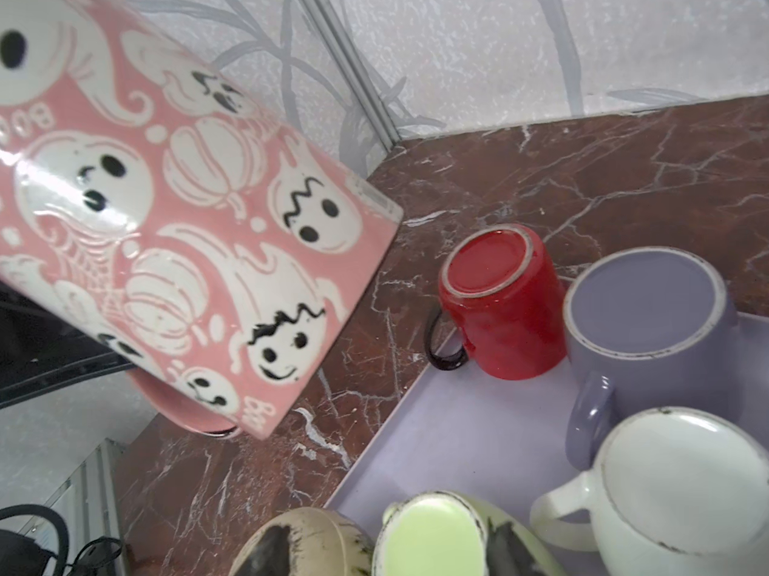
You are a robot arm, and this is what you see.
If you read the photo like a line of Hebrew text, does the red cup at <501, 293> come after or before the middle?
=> Before.
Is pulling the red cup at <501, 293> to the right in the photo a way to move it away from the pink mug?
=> Yes.
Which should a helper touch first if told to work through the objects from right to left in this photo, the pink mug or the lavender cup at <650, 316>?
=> The lavender cup.
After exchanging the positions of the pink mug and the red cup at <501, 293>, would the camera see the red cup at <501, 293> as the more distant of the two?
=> No.
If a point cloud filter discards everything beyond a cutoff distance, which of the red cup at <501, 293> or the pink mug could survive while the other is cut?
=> The pink mug.
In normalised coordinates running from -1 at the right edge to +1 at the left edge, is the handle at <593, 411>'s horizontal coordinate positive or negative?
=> Negative.
